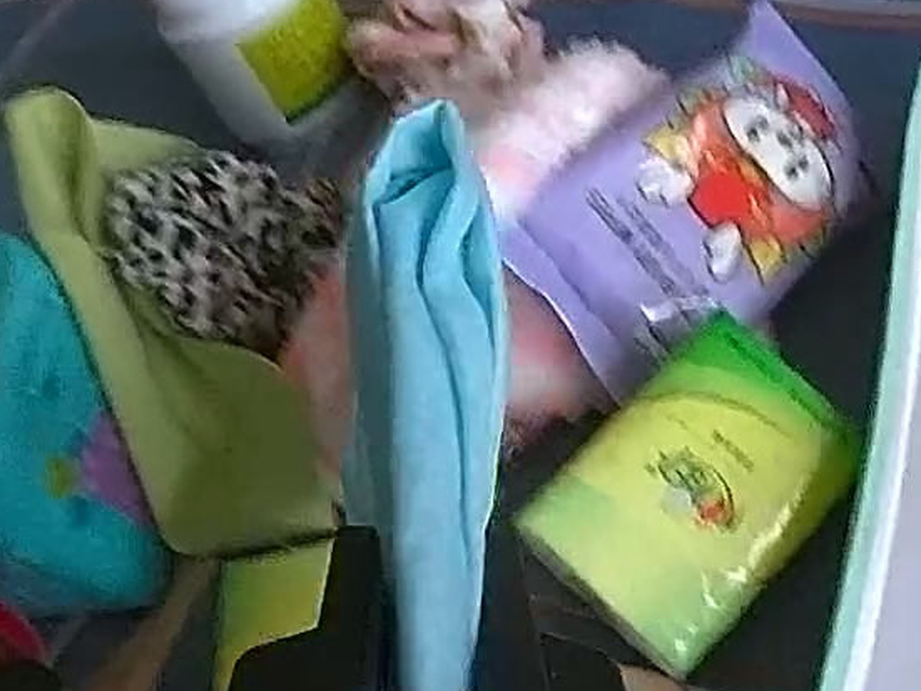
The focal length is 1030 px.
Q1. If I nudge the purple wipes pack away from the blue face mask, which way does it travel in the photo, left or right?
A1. right

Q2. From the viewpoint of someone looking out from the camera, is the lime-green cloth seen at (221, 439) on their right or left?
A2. left

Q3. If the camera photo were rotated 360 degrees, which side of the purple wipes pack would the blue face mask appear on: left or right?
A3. left

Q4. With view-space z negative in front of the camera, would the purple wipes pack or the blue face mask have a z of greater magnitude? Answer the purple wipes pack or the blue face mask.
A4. the purple wipes pack

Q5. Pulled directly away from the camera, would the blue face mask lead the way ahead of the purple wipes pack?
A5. no

